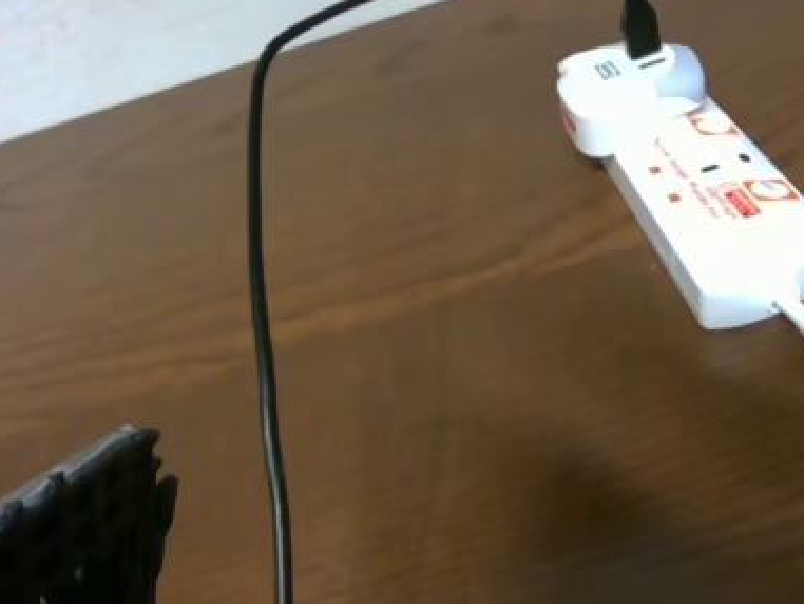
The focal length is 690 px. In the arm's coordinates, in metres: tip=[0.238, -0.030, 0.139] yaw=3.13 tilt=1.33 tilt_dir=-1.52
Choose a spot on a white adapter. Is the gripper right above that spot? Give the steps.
White adapter: pixel (748, 246)
Spot straight below the gripper: below the picture
Error right in the picture ≈ 0.085 m
Error up in the picture ≈ 0.157 m
Picture right, in the arm's axes = (cos(yaw), sin(yaw)) = (cos(3.13), sin(3.13)) = (-1.000, 0.012)
Picture up, in the arm's axes = (-sin(yaw), cos(yaw)) = (-0.012, -1.000)
Move = error right * picture right + error up * picture up = 0.085 * (-1.000, 0.012) + 0.157 * (-0.012, -1.000) = (-0.087, -0.156) m
Target = tip + move = (0.238, -0.030) + (-0.087, -0.156) = (0.151, -0.186) m
Distance to move = sqrt((-0.087)^2 + (-0.156)^2) = 0.179 m
Lined up (within 0.02 m)? 0.179 >= 0.02, so no
